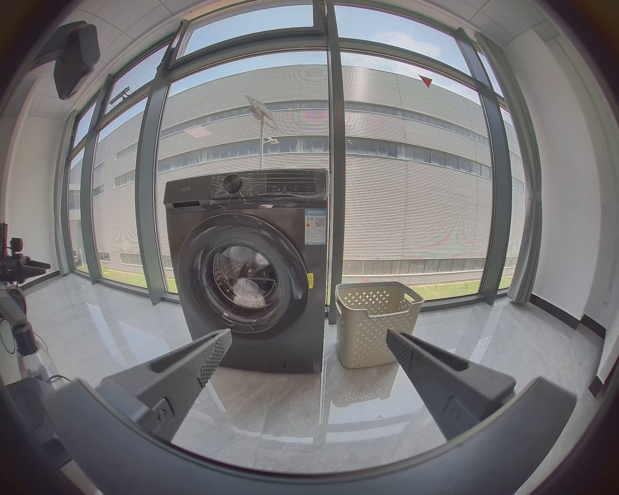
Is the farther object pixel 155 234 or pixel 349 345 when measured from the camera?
pixel 155 234

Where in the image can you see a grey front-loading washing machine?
(248,265)

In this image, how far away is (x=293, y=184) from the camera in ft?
1.61

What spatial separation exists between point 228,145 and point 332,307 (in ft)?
4.24

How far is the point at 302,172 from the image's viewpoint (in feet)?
1.61

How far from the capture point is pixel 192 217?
19.80 inches

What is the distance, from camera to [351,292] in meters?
0.85

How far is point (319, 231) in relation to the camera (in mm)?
523

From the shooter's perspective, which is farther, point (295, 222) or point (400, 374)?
point (400, 374)

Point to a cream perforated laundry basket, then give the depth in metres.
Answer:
[374,322], 0.615 metres

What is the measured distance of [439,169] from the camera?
37.71 inches

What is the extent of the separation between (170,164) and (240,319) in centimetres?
133.0

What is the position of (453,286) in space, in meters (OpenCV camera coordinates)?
(1.212, 0.327, 1.124)

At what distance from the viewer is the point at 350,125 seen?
933mm

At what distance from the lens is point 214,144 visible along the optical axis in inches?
38.69

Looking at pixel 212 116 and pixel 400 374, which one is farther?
pixel 212 116

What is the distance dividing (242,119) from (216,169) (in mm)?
403

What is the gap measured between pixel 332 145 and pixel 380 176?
1.245 feet

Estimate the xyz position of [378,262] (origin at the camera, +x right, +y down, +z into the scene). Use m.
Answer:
(0.478, 0.108, 1.100)
